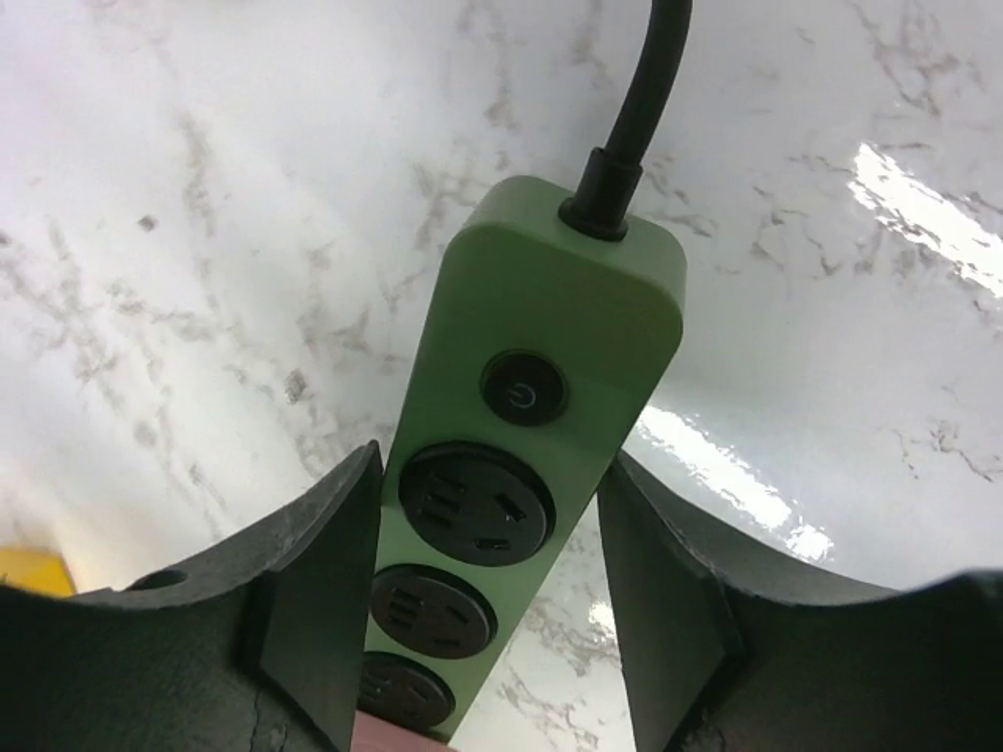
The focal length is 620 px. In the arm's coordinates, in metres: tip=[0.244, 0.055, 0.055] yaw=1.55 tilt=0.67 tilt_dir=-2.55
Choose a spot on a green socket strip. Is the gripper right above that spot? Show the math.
Green socket strip: at (527, 285)
Where the gripper would land: (490, 462)
Gap right in the picture ≈ 0.018 m
Gap up in the picture ≈ 0.047 m
Picture right, in the arm's axes = (cos(yaw), sin(yaw)) = (cos(1.55), sin(1.55)) = (0.021, 1.000)
Picture up, in the arm's axes = (-sin(yaw), cos(yaw)) = (-1.000, 0.021)
Move = gap right * picture right + gap up * picture up = 0.018 * (0.021, 1.000) + 0.047 * (-1.000, 0.021) = (-0.047, 0.019) m
Goal = tip + move = (0.244, 0.055) + (-0.047, 0.019) = (0.197, 0.074) m
Length of the move = sqrt((-0.047)^2 + 0.019^2) = 0.051 m
Lined up (within 0.02 m)? 0.051 >= 0.02, so no
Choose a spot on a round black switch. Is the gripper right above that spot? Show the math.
Round black switch: at (524, 387)
Where the gripper would land: (490, 462)
Gap right in the picture ≈ 0.016 m
Gap up in the picture ≈ 0.027 m
Picture right, in the arm's axes = (cos(yaw), sin(yaw)) = (cos(1.55), sin(1.55)) = (0.021, 1.000)
Picture up, in the arm's axes = (-sin(yaw), cos(yaw)) = (-1.000, 0.021)
Move = gap right * picture right + gap up * picture up = 0.016 * (0.021, 1.000) + 0.027 * (-1.000, 0.021) = (-0.027, 0.017) m
Goal = tip + move = (0.244, 0.055) + (-0.027, 0.017) = (0.217, 0.072) m
Length of the move = sqrt((-0.027)^2 + 0.017^2) = 0.032 m
Lined up (within 0.02 m)? 0.032 >= 0.02, so no
